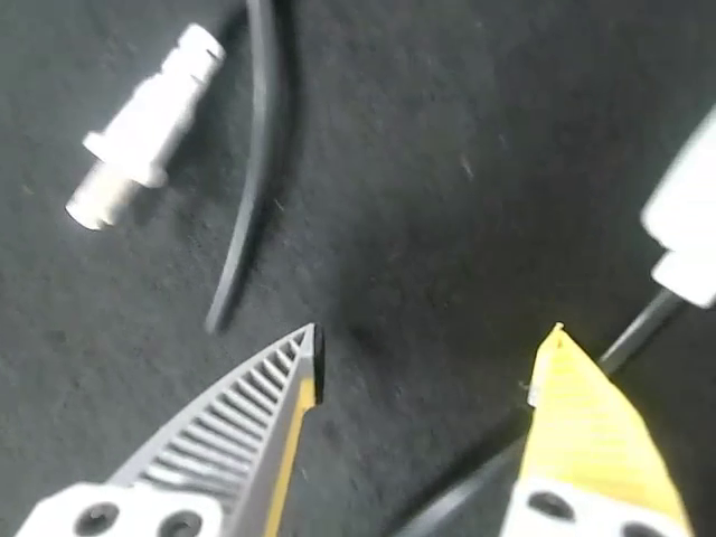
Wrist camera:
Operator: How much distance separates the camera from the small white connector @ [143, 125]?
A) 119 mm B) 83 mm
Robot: A) 119 mm
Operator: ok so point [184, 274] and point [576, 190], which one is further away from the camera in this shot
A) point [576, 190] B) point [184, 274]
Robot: B) point [184, 274]
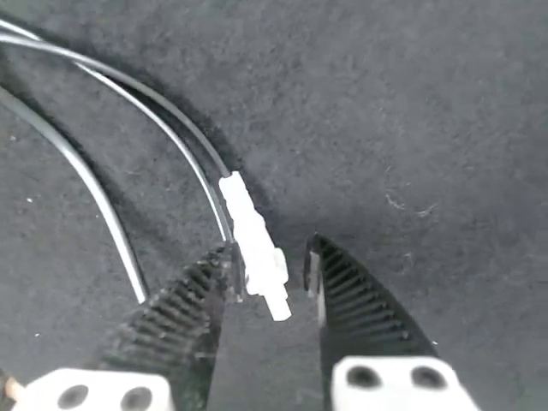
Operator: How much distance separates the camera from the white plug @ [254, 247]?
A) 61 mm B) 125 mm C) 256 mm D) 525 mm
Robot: B) 125 mm
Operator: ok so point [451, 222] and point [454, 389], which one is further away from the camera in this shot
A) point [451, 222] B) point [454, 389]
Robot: A) point [451, 222]
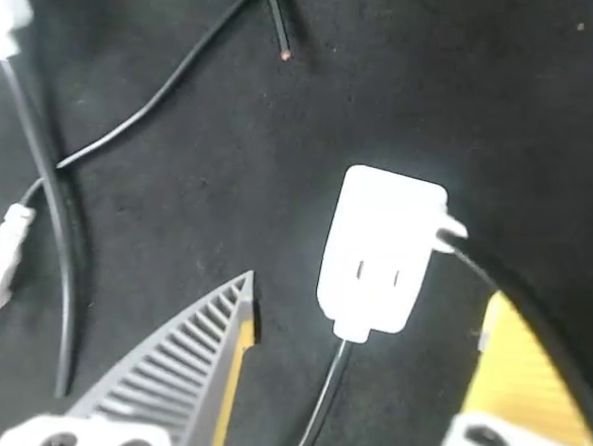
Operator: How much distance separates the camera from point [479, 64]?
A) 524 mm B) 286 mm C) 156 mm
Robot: C) 156 mm
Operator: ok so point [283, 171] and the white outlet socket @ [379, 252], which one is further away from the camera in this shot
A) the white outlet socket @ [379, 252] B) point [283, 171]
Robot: B) point [283, 171]
